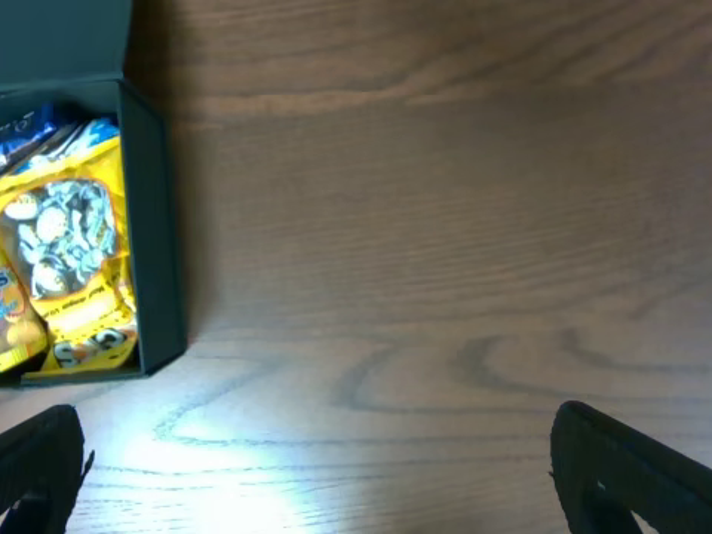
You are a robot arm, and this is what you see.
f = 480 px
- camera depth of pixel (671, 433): 38.2 cm.
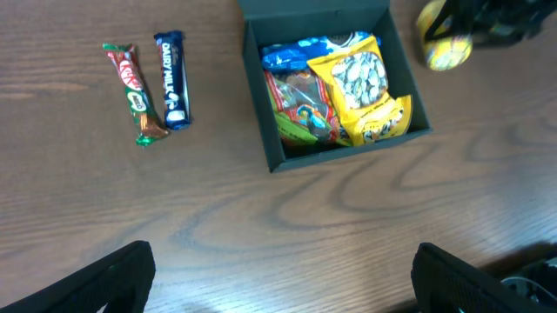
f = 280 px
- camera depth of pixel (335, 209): 39.0 cm.
